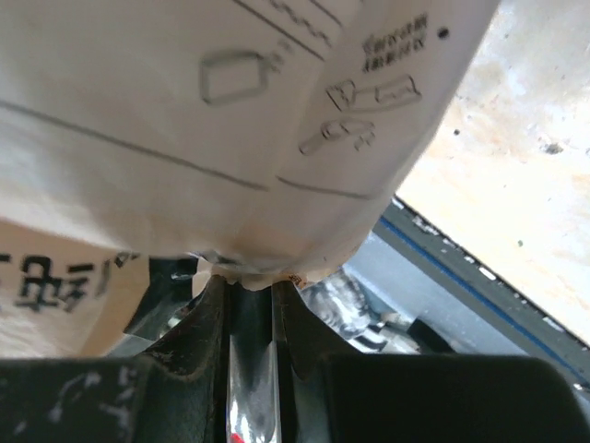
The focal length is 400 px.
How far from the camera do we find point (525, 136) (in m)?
0.170

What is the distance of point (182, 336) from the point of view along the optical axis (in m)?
0.084

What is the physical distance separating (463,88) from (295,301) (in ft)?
0.397

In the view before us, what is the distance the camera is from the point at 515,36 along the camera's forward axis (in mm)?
133

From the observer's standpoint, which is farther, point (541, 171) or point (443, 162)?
point (443, 162)

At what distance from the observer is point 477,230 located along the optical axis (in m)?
0.282

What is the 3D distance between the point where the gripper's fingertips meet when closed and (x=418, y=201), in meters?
0.196

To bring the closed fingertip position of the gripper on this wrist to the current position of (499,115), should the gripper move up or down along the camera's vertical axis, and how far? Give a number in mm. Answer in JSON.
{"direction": "up", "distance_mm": 65}

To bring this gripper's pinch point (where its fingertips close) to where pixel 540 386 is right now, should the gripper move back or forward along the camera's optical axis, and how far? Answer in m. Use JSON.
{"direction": "back", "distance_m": 0.115}

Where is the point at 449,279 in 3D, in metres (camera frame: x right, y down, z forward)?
(0.153, 0.057, 0.404)

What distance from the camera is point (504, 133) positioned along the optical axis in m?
0.177

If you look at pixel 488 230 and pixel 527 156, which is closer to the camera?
pixel 527 156

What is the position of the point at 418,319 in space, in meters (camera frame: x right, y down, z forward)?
(0.227, 0.183, 0.751)

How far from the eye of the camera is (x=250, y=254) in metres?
0.119

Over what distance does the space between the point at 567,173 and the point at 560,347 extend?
0.257 m

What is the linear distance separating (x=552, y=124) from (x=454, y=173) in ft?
0.275

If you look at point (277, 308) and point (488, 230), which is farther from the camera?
point (488, 230)

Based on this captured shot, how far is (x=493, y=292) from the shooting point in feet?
1.189

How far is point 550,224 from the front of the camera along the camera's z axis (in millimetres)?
214

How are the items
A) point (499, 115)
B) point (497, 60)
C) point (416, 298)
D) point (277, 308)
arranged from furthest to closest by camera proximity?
1. point (416, 298)
2. point (499, 115)
3. point (497, 60)
4. point (277, 308)

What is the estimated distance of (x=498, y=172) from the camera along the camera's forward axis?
0.205 m

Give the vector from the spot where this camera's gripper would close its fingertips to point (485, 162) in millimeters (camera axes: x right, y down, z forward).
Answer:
(108, -51, 58)

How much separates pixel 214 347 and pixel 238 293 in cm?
4.2

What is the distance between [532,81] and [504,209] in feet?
0.341

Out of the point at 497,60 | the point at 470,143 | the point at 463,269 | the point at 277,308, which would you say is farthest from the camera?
the point at 463,269

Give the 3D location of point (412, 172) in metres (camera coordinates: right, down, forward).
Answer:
(0.078, -0.033, 0.272)
